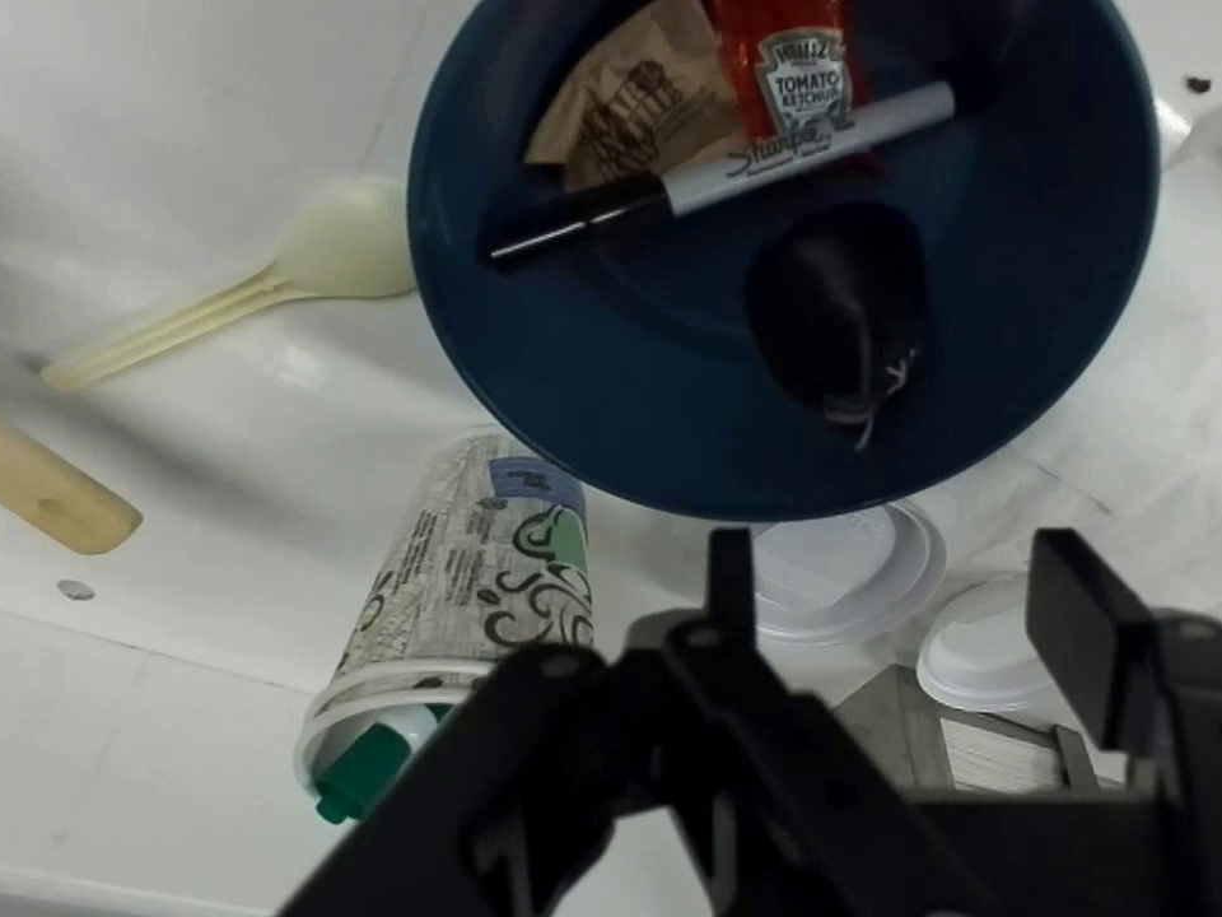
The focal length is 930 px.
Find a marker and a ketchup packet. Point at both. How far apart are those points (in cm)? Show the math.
Marker: at (639, 199), depth ≈ 23.7 cm
Ketchup packet: at (787, 40), depth ≈ 23.9 cm
Gap across the image ≈ 5.6 cm
Depth gap = 23.9 − 23.7 = 0.2 cm
Straight-line distance = √(gap across the image² + depth gap²) = √(5.6² + 0.2²) = 5.6 cm
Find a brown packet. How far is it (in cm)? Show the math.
Location: (639, 116)
Opposite edges: (541, 117), (723, 69)
Apparent size = √((723 − 541)² + (117 − 69)²) = 188 px
Physical size ≈ 5.0 cm
Depth = focal length × physical size / apparent size = 930 × 5.0 / 188 = 24.7 cm
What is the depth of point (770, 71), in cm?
24.5
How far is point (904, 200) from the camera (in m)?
0.280
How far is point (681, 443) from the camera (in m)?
0.294
